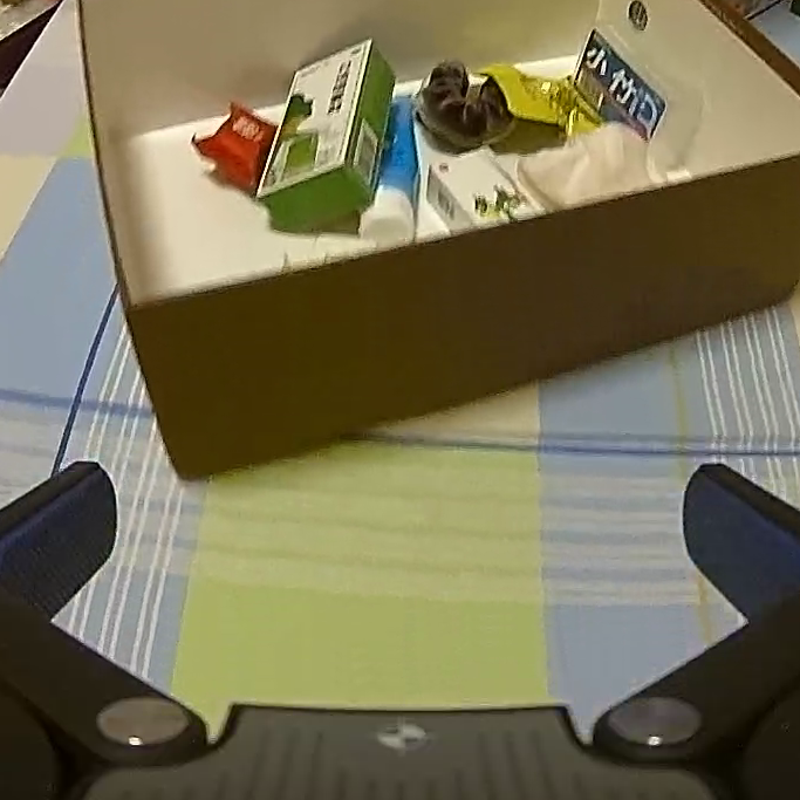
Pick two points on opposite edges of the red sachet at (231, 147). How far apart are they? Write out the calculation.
Real span ≈ 4.7 cm
Endpoints: (219, 178), (249, 107)
Span in the image = sqrt((249 - 219)^2 + (178 - 107)^2) = 77 px
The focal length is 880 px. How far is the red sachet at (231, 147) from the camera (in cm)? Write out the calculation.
Distance from the camera = focal length * real span / span in the image = 880 * 4.7 / 77 = 53.7 cm
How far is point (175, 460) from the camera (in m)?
0.370
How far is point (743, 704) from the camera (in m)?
0.062
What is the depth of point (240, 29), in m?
0.509
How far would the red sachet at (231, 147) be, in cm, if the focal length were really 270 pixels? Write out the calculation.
Distance from the camera = focal length * real span / span in the image = 270 * 4.7 / 77 = 16.5 cm
